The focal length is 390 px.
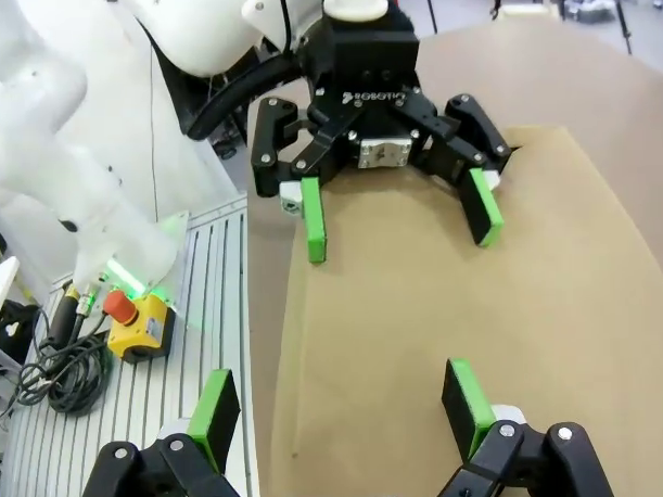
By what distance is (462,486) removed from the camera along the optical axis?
0.230 feet

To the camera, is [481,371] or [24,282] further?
[24,282]

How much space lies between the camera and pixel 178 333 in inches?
20.32

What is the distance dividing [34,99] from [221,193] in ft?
4.664

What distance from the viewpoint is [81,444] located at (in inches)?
16.95

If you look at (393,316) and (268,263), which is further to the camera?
(268,263)

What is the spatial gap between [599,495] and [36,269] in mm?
2406

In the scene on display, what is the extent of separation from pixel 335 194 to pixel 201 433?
0.170 metres

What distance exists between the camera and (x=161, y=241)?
601 mm

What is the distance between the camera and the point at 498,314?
159mm

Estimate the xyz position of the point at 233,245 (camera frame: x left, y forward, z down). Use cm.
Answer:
(15.5, 60.8, -0.5)

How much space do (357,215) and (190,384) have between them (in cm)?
35.0

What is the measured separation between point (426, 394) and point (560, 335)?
6.2cm

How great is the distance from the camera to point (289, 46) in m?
0.252

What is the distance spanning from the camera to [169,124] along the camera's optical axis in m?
1.488

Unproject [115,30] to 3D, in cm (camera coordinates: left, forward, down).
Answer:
(81.9, 117.1, -83.2)

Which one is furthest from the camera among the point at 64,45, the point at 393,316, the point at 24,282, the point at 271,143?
the point at 24,282

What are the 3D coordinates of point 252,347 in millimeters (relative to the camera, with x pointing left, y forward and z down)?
(62, 295, 77)

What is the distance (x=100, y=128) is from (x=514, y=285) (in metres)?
1.637

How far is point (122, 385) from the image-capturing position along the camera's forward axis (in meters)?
0.483

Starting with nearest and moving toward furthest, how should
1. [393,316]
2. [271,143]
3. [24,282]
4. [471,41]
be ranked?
1. [393,316]
2. [271,143]
3. [471,41]
4. [24,282]

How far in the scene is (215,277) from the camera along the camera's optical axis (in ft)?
1.874

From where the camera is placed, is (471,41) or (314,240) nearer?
(314,240)
